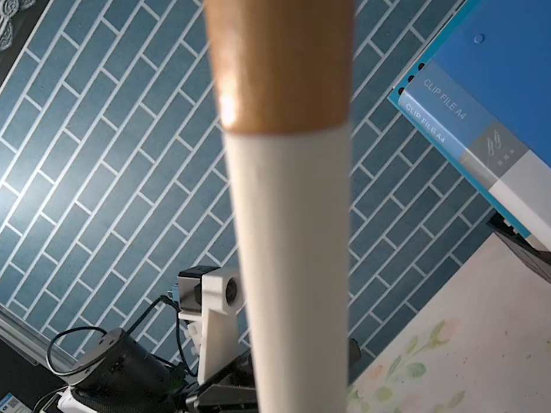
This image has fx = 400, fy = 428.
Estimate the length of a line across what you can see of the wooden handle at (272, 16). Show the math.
Physical span: about 1.5 cm
Edge pixels: (206, 16), (353, 16)
Apparent span = 353 - 206 = 147 px
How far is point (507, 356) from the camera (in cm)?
48.8
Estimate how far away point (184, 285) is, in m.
0.313
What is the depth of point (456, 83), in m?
0.384
